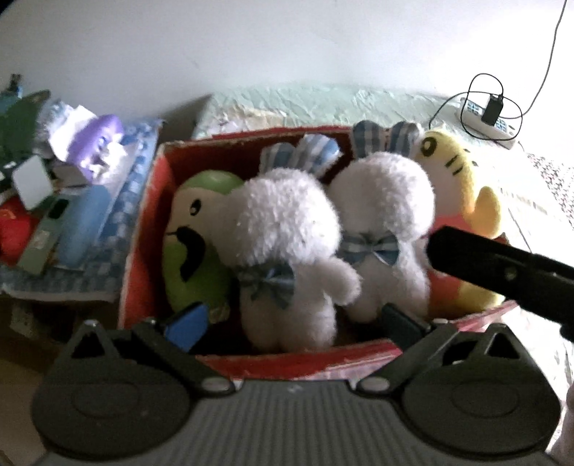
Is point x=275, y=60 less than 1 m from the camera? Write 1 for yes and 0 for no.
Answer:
1
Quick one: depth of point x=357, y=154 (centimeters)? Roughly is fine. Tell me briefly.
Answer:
From where the picture was taken, point x=357, y=154 is about 21 cm away.
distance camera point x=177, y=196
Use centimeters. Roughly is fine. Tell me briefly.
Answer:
The depth of point x=177, y=196 is 20 cm.
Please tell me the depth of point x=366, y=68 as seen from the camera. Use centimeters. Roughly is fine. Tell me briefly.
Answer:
The distance from the camera to point x=366, y=68 is 52 cm.
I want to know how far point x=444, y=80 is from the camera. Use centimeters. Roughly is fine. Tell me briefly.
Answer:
Measured from the camera, point x=444, y=80 is 53 cm away.
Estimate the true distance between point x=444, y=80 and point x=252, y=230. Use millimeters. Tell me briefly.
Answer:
The distance from point x=444, y=80 to point x=252, y=230 is 693 mm.
